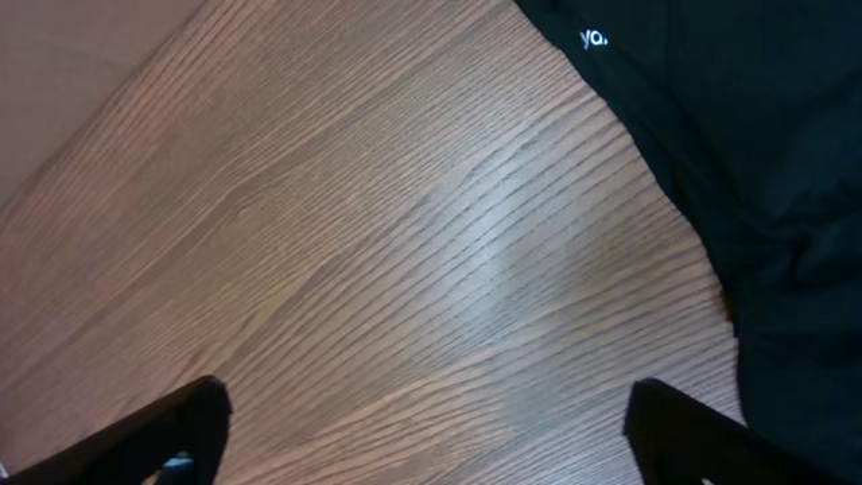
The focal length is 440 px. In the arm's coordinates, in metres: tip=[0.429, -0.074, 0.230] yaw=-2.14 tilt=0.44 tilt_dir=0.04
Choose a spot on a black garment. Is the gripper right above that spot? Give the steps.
Black garment: at (725, 76)
Where the gripper would land: (511, 265)
Gap right in the picture ≈ 0.126 m
Gap up in the picture ≈ 0.124 m
Picture right, in the arm's axes = (cos(yaw), sin(yaw)) = (cos(-2.14), sin(-2.14)) = (-0.539, -0.842)
Picture up, in the arm's axes = (-sin(yaw), cos(yaw)) = (0.842, -0.539)
Move = gap right × picture right + gap up × picture up = 0.126 × (-0.539, -0.842) + 0.124 × (0.842, -0.539) = (0.036, -0.173) m
New position = tip + move = (0.429, -0.074) + (0.036, -0.173) = (0.465, -0.247) m
Distance to move = √(0.036² + (-0.173)²) = 0.177 m
Lined up (within 0.02 m)? 0.177 ≥ 0.02, so no
